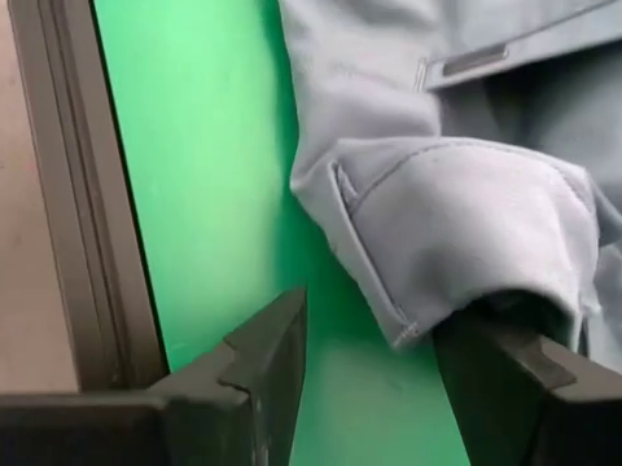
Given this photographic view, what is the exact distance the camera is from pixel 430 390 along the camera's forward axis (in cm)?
14.1

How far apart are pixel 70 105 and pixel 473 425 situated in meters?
0.130

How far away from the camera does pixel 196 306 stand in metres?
0.121

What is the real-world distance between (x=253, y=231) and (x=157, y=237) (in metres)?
0.028

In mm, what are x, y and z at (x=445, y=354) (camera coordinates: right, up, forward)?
(33, -30, 103)

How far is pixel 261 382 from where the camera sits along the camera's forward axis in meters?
0.061

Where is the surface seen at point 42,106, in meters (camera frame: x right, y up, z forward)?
(-0.072, 0.034, 0.117)

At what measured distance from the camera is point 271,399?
2.62 inches

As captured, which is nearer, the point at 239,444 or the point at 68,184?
the point at 239,444

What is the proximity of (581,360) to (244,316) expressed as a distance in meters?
0.088

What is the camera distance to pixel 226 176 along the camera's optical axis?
0.435 feet

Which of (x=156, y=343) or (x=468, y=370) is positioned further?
(x=156, y=343)

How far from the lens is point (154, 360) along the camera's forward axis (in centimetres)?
11.3

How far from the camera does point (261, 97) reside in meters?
0.142

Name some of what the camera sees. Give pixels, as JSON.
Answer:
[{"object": "folded cuff", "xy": [467, 227]}]

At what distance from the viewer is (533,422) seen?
0.064 m

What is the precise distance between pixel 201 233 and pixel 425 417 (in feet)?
0.308

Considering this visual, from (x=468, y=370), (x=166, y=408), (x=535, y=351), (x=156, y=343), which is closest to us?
(x=166, y=408)
